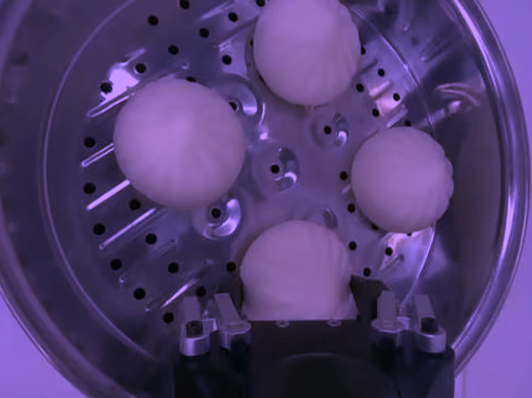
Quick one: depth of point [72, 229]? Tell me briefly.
From the lens, point [72, 229] is about 20.9 cm away.
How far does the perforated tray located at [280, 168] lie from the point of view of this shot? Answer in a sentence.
From the viewpoint of this photo, the perforated tray located at [280, 168] is 25.2 cm away.
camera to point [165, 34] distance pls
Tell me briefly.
The depth at point [165, 34] is 23.8 cm.
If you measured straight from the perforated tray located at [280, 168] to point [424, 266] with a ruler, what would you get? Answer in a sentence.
The actual distance between the perforated tray located at [280, 168] and point [424, 266] is close to 13.1 cm.
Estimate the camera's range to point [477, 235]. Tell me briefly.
The image puts point [477, 235] at a depth of 23.0 cm.
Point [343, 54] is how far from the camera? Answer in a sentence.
From the viewpoint of this photo, point [343, 54] is 22.1 cm away.
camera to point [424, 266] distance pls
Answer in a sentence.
From the viewpoint of this photo, point [424, 266] is 26.1 cm away.
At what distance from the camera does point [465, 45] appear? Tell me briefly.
Point [465, 45] appears at a camera distance of 23.5 cm.
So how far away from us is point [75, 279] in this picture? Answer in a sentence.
Relative to the camera, point [75, 279] sits at a depth of 20.2 cm.
